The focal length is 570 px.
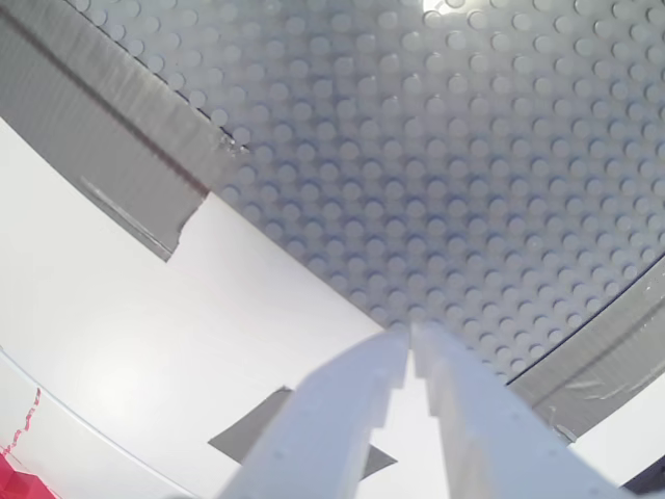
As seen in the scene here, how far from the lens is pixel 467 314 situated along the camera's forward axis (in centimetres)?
17.3

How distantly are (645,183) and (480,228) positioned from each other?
54mm

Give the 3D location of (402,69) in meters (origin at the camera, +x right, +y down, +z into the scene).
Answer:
(0.010, -0.041, 0.141)

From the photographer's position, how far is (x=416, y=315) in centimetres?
17.3

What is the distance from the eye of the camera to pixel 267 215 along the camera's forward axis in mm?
162

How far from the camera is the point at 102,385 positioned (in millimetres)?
202

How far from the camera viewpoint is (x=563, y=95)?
0.463ft

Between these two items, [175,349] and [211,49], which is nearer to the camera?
[211,49]

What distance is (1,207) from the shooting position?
169 mm

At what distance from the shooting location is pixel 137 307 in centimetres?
18.2

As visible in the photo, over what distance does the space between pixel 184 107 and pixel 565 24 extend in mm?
106

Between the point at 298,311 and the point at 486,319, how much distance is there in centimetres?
5.9

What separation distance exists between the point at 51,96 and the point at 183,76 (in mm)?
50

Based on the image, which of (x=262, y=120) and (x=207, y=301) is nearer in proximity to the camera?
(x=262, y=120)

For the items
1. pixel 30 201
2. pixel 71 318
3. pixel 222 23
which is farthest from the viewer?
pixel 71 318

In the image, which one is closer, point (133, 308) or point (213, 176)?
point (213, 176)

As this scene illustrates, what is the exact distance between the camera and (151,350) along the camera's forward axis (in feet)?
0.624

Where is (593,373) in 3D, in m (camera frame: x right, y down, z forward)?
(0.082, 0.052, 0.182)

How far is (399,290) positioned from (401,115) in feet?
0.174

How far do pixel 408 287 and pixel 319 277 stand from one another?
27mm

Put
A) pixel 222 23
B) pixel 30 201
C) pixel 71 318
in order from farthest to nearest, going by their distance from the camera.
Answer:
pixel 71 318 → pixel 30 201 → pixel 222 23

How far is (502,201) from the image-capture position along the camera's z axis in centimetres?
15.5

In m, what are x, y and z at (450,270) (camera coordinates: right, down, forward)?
(0.025, 0.013, 0.167)
